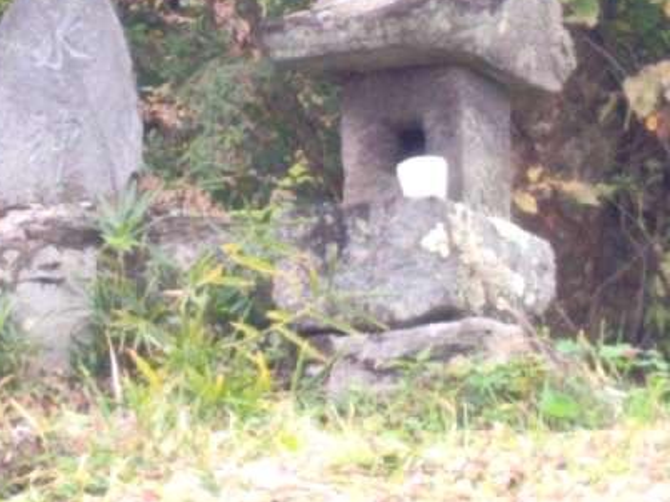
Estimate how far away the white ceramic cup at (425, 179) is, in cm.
1091.8
